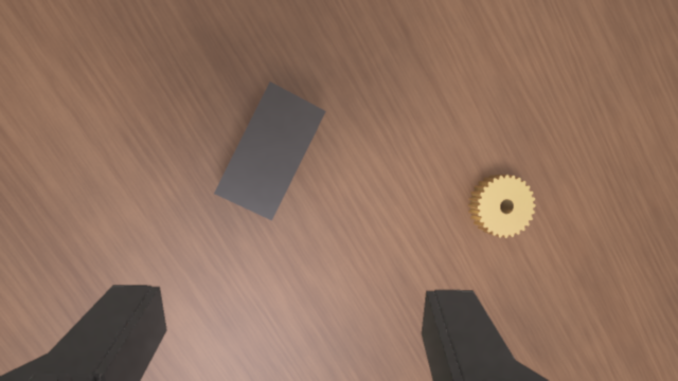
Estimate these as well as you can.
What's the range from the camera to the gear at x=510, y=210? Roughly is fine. 24 centimetres
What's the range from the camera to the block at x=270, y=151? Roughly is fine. 20 centimetres
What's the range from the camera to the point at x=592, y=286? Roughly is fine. 26 centimetres
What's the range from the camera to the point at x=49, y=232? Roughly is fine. 21 centimetres
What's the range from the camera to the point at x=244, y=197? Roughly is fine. 20 centimetres
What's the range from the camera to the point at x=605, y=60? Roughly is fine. 25 centimetres
